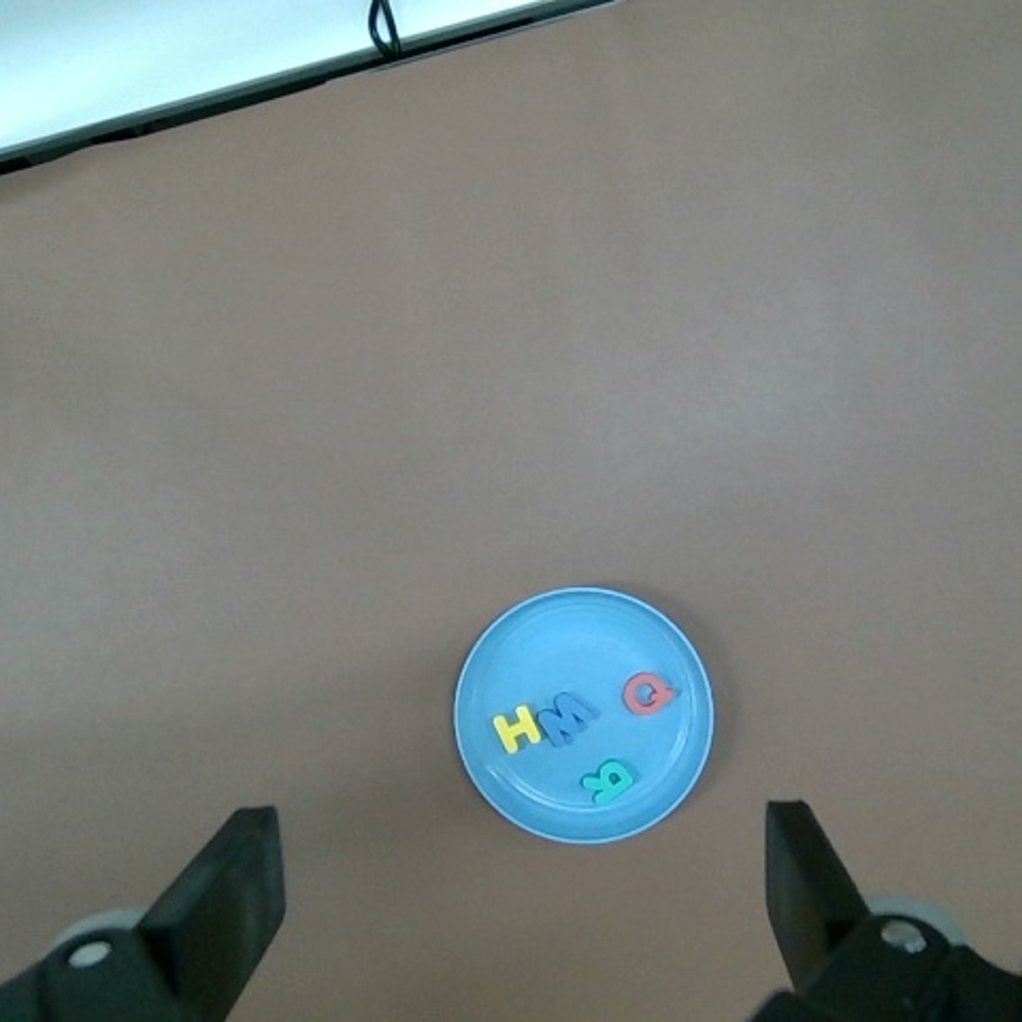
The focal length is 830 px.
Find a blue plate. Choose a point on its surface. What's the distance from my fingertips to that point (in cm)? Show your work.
Where the fingertips would meet: at (525, 814), depth ≈ 16.4 cm
Blue plate: at (582, 690), depth ≈ 64.6 cm
Ahead = object depth - fingertip depth = 64.6 - 16.4 = 48.2 cm
Right of the fingertips ≈ 1.3 cm
Down from the fingertips ≈ 7.8 cm
Total distance = sqrt(ahead^2 + right^2 + down^2) = sqrt(48.2^2 + 1.3^2 + 7.8^2) = 48.8 cm
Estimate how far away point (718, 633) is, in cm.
64.5
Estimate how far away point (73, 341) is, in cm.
66.5
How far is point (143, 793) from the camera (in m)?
0.671
